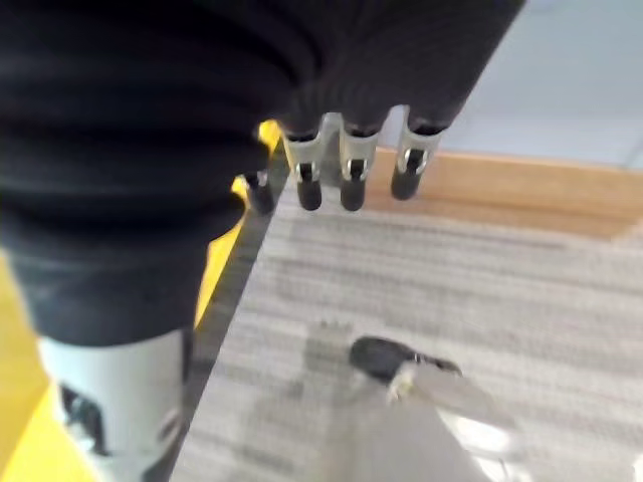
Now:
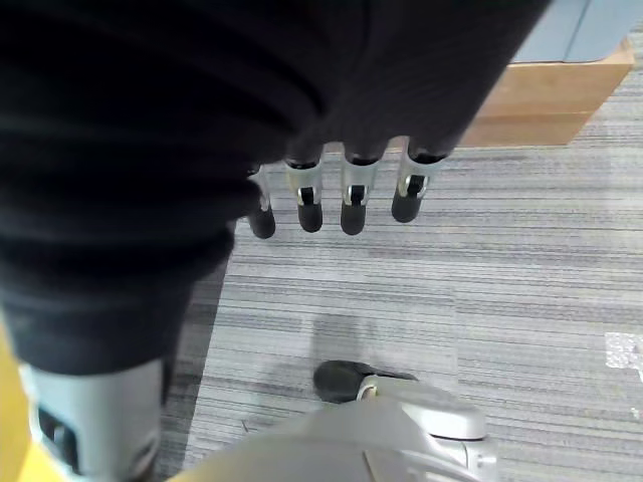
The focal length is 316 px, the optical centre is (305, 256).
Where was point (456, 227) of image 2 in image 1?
[504, 321]
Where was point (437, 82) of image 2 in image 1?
on the gripper
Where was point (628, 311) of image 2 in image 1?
out of view
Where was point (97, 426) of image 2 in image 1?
moved
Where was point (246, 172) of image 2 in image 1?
on the gripper
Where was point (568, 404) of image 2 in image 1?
out of view
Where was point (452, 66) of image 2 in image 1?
on the gripper
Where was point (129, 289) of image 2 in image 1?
on the gripper
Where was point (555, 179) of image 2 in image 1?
[620, 285]
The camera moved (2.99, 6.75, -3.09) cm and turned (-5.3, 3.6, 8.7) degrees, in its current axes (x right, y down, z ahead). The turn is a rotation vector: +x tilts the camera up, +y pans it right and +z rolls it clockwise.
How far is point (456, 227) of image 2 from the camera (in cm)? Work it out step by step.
In image 1: (504, 321)
Lens distortion: small
Without the rotation = (504, 321) rotated by (5.3, -3.6, -8.7) degrees = (480, 262)
Parallax in y = 262 - 227 = 35 px
Pixels from centre = 262 - 256 = 6 px
Depth = (focal length * move down - pixels from centre * move ahead) / parallax = (316 * 6.75 - 6 * (-3.09)) / 35 = (2133 - (-18.54)) / 35 = 2151.54 / 35 = 61.5 cm
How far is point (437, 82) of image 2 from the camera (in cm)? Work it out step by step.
In image 1: it moves with the camera, so can't triangulate
Depth ~ 7.4 cm
